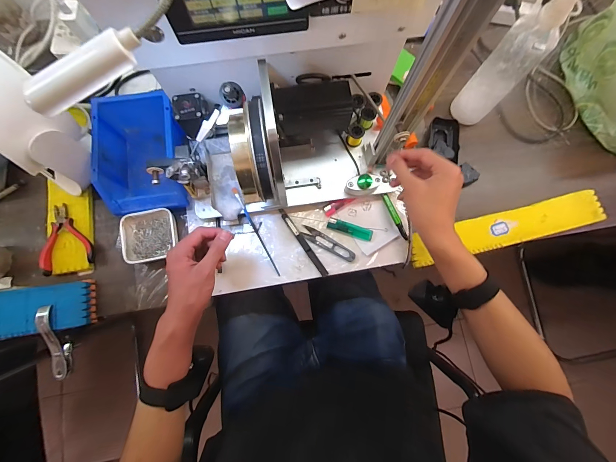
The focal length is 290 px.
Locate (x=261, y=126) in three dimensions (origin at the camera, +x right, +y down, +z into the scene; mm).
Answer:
(-50, -112, 306)

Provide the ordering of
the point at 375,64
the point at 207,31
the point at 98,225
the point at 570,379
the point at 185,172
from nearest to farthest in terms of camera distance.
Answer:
the point at 207,31, the point at 185,172, the point at 375,64, the point at 98,225, the point at 570,379

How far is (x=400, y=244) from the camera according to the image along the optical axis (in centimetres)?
49.4

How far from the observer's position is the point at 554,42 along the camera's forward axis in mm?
373

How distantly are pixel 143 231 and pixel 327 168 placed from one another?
0.332 m

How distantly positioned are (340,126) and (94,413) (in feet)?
4.805

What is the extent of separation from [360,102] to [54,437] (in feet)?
5.077

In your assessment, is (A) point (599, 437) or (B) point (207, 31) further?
(A) point (599, 437)

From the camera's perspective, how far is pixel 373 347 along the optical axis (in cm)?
53.7

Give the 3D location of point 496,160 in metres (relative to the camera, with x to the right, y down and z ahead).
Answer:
(0.354, -0.133, 0.537)

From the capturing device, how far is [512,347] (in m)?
0.342

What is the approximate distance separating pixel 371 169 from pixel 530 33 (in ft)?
0.872

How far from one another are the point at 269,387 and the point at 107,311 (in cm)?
30.9

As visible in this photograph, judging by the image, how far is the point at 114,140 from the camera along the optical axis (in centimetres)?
48.7

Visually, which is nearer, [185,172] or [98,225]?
[185,172]

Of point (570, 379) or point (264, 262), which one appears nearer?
point (264, 262)

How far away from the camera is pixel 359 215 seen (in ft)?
1.667

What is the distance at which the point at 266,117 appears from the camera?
309mm

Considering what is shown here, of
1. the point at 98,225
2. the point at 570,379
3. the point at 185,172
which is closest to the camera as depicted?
the point at 185,172

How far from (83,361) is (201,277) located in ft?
3.905

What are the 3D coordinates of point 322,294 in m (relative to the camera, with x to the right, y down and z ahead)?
(0.031, 0.139, 0.625)

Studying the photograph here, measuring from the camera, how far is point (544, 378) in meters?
0.331

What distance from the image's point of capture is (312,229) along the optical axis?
1.645 feet
